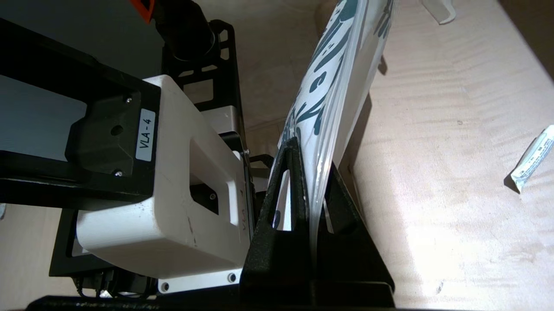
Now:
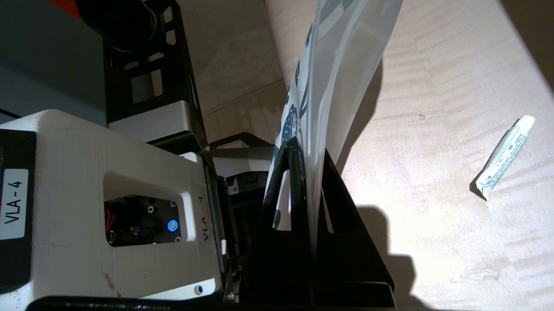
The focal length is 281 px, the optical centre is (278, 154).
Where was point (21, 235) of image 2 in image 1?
[149, 159]
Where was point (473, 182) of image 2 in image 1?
[508, 176]
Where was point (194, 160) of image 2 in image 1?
[239, 157]
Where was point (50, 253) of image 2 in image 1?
[163, 182]
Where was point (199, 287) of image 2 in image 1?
[232, 276]
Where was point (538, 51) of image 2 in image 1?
out of view
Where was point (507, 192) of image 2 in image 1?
[537, 187]
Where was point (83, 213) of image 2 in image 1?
[179, 161]
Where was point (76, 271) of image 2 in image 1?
[174, 204]
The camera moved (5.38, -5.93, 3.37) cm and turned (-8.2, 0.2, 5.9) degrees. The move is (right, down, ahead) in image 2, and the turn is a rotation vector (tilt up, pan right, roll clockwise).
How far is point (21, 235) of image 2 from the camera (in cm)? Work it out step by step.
In image 1: (149, 159)
Lens distortion: small
Without the rotation = (149, 159) rotated by (8.2, -0.2, -5.9) degrees = (146, 132)
Disparity in x = 146 - 21 = 125 px
Pixels from centre = 146 - 278 = -132 px
Depth = (focal length * move right - pixels from centre * move ahead) / disparity = (281 * 5.38 - (-132) * 3.37) / 125 = (1511.78 - (-444.84)) / 125 = 1956.62 / 125 = 15.7 cm
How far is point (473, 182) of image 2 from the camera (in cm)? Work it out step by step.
In image 1: (508, 176)
Lens distortion: small
Without the rotation = (508, 176) rotated by (8.2, -0.2, -5.9) degrees = (506, 112)
Disparity in y = 112 - 182 = -70 px
Pixels from centre = 112 - 154 = -42 px
Depth = (focal length * move down - pixels from centre * move ahead) / disparity = (281 * (-5.93) - (-42) * 3.37) / (-70) = (-1666.33 - (-141.54)) / (-70) = -1524.79 / (-70) = 21.8 cm
